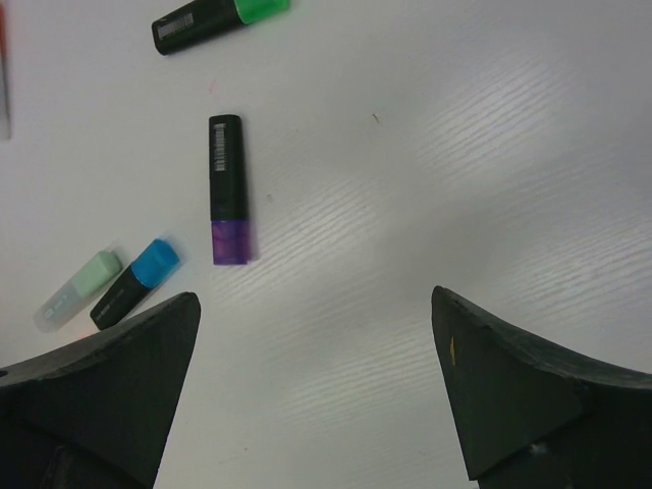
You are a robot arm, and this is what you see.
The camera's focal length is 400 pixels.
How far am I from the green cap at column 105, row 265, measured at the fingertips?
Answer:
24.7 centimeters
